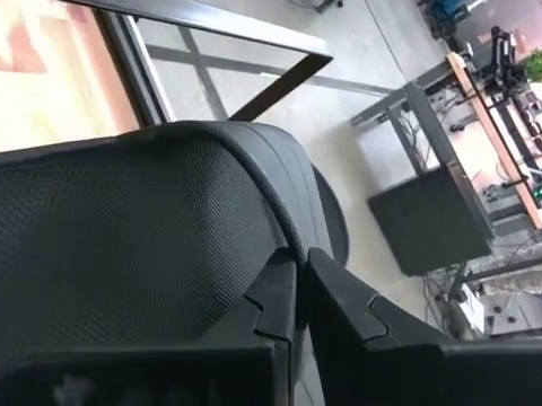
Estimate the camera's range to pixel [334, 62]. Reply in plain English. Pixel [334, 62] is at a depth of 2.99 m.
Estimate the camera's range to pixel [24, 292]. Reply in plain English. Pixel [24, 292] is at a depth of 0.11 m.
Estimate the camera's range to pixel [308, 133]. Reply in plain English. Pixel [308, 133] is at a depth of 2.31 m.
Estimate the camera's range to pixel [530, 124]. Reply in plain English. Pixel [530, 124] is at a depth of 2.34 m.
